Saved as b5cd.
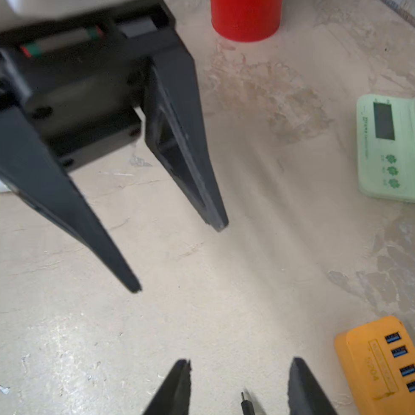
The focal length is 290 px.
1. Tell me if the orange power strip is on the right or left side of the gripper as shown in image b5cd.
right
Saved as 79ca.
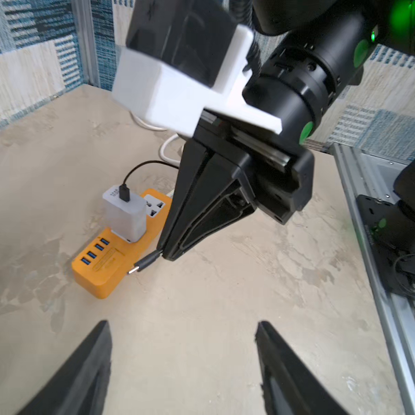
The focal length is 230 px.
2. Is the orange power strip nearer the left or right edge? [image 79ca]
left
